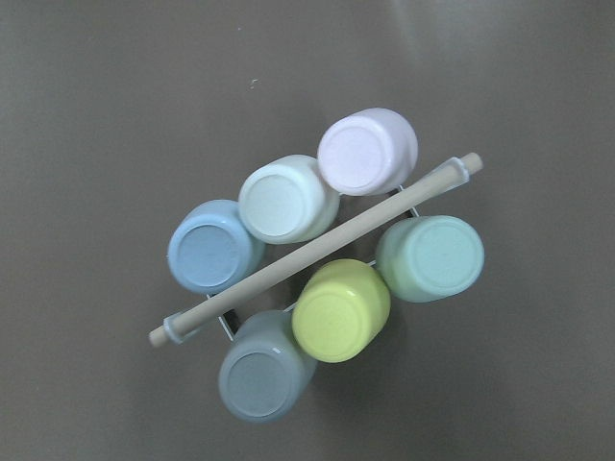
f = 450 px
Input: Estimate the distance from the camera to pixel (152, 83). [cm] Return JSON.
Output: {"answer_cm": 50.4}
Input: Compute the depth of pixel (602, 48) in camera coordinates. [cm] Return JSON.
Output: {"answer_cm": 48.3}
Input: Let me check the distance from pixel (322, 191) to pixel (201, 386). [cm] Return JSON.
Output: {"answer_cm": 28.5}
Input: For this image, determine the depth of pixel (400, 77). [cm] Return JSON.
Output: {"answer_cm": 49.3}
